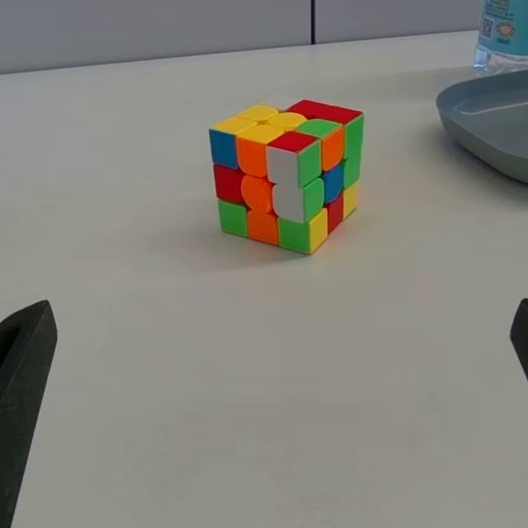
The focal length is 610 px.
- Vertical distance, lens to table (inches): 6.8
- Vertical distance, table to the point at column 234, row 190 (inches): 1.0
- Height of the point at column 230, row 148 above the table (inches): 1.9
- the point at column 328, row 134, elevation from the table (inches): 2.2
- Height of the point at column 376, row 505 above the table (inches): 0.0
